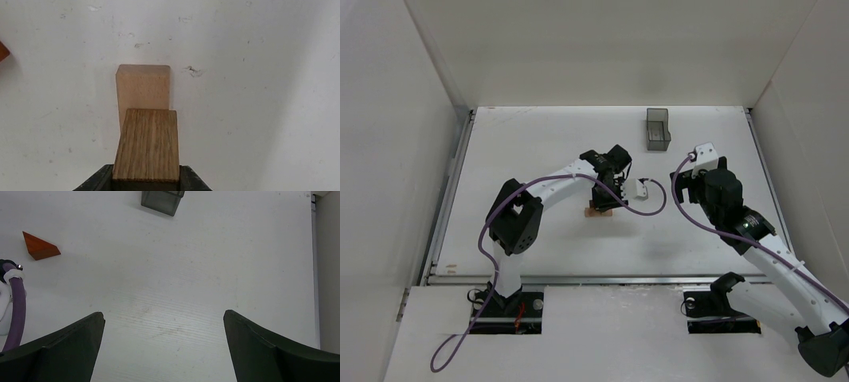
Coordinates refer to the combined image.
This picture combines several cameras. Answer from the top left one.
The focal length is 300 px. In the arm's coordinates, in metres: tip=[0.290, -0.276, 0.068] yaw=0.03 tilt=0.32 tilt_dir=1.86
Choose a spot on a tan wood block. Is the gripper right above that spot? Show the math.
Tan wood block: at (149, 151)
Spot straight below the gripper: (145, 171)
Error right in the picture ~ 0.002 m
Error up in the picture ~ 0.011 m
Picture right, in the arm's axes = (cos(yaw), sin(yaw)) = (cos(0.03), sin(0.03)) = (1.000, 0.030)
Picture up, in the arm's axes = (-sin(yaw), cos(yaw)) = (-0.030, 1.000)
Move = error right * picture right + error up * picture up = 0.002 * (1.000, 0.030) + 0.011 * (-0.030, 1.000) = (0.002, 0.011) m
New position = tip + move = (0.290, -0.276) + (0.002, 0.011) = (0.292, -0.265) m
Length of the move = sqrt(0.002**2 + 0.011**2) = 0.011 m
Lined up (within 0.02 m)? 0.011 < 0.02, so yes
